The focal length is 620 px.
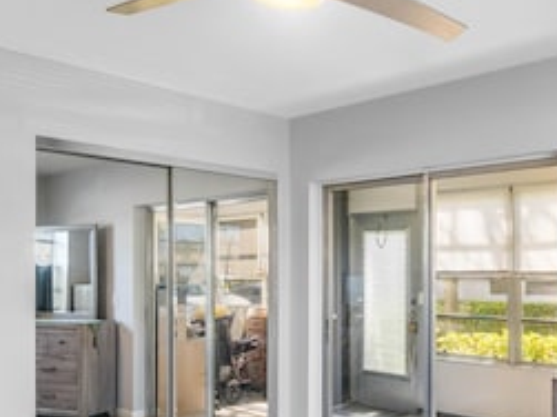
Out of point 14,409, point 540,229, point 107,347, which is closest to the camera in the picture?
point 14,409

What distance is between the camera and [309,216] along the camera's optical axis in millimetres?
4536

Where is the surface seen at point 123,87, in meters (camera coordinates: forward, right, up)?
(3.95, -0.84, 0.68)

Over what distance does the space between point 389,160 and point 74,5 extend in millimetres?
1991

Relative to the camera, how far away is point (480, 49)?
3.13 metres

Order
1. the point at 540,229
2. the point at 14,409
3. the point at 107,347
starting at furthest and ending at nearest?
the point at 540,229 → the point at 107,347 → the point at 14,409

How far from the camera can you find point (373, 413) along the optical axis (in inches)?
174

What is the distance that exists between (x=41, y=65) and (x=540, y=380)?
4.13 meters

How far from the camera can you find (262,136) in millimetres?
4609

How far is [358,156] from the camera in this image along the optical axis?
14.0 ft

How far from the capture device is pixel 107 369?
13.9 feet

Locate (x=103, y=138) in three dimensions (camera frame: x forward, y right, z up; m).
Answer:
(3.86, -0.94, 0.38)

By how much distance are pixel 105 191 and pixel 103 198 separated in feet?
0.14

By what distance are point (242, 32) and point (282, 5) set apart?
1365 mm

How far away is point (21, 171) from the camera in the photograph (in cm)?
356

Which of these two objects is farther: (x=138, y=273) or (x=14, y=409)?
(x=138, y=273)

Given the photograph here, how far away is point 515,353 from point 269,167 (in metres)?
2.60

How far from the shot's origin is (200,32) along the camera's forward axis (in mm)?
3152

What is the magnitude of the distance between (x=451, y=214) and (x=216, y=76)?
2768mm

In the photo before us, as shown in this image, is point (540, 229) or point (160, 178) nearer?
point (160, 178)

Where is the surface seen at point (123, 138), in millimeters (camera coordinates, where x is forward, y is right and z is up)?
(3934, -848, 387)

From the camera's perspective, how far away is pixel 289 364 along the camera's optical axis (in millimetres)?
4551
